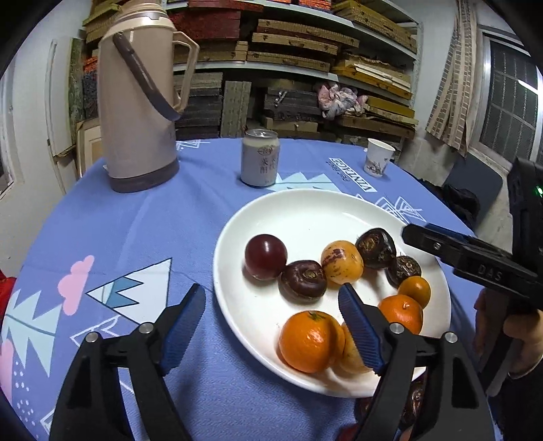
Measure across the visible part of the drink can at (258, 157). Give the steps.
Physical size: about 5.9 cm
Edge pixels: (241, 157), (278, 158)
Size in the image = sqrt((278 - 241)^2 + (158 - 157)^2) = 37 px
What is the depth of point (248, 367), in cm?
13.6
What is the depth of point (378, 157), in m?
0.43
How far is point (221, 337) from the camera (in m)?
0.15
